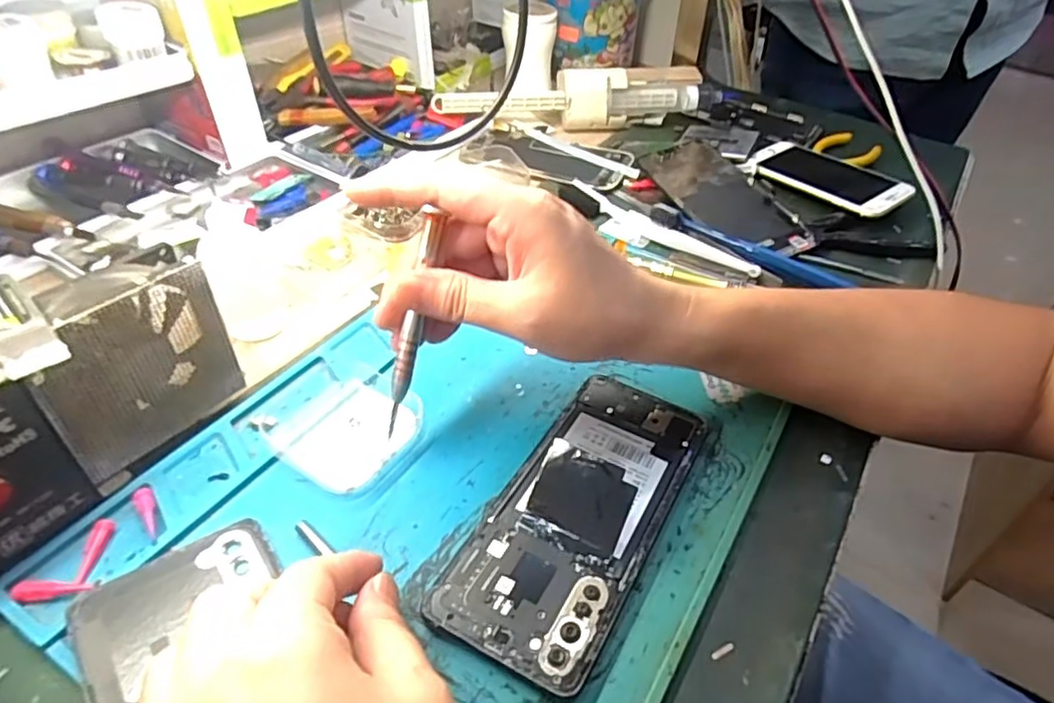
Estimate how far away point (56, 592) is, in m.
0.253
